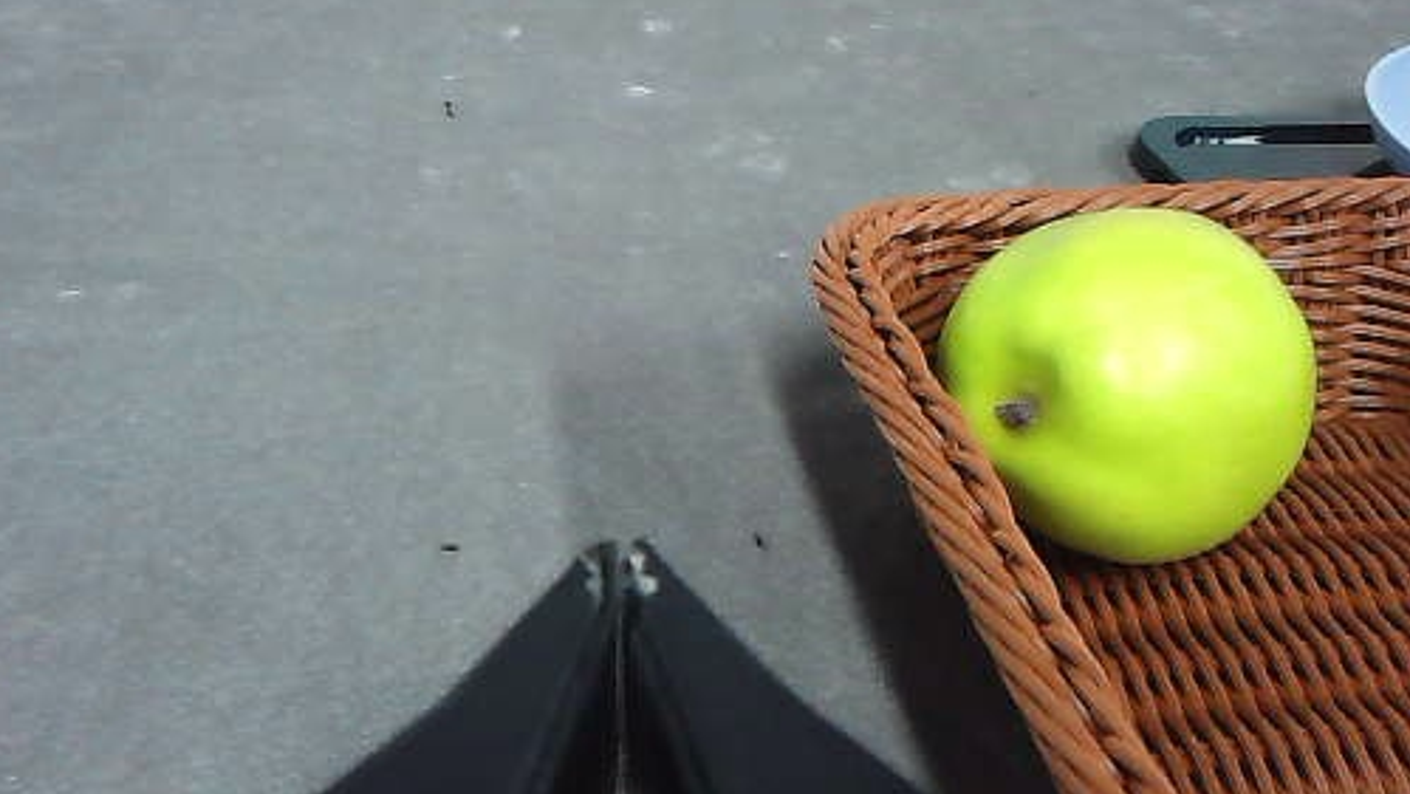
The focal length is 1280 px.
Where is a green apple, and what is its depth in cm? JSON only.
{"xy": [1134, 382], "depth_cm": 24.3}
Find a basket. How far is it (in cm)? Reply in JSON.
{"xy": [967, 467], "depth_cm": 23.0}
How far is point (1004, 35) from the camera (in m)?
0.587
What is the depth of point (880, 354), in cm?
26.1
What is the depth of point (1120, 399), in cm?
24.3
